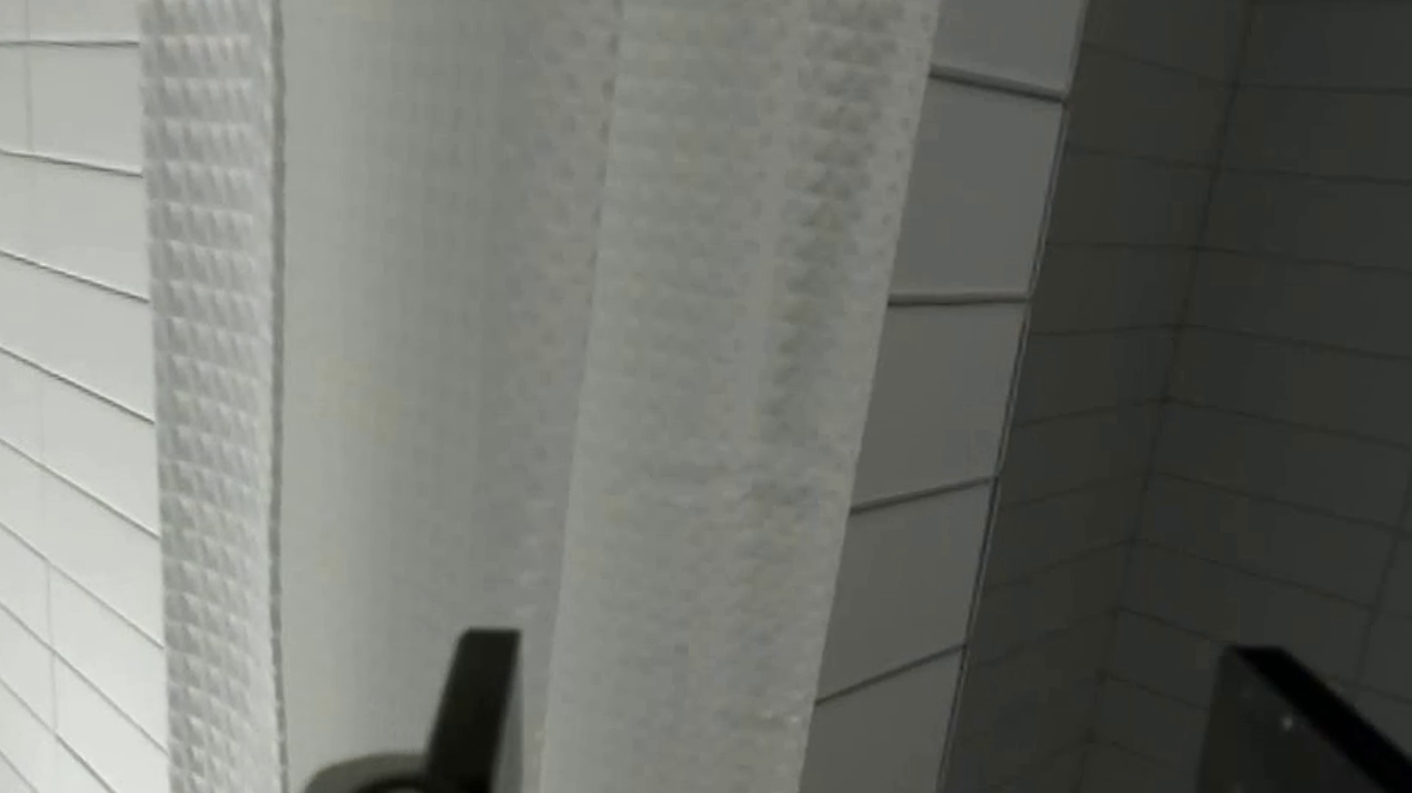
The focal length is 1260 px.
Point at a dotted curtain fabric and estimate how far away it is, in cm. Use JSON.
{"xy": [532, 146], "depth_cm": 29.6}
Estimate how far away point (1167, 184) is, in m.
1.116
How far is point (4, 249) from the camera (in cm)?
95.2
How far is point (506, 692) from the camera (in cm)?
13.8
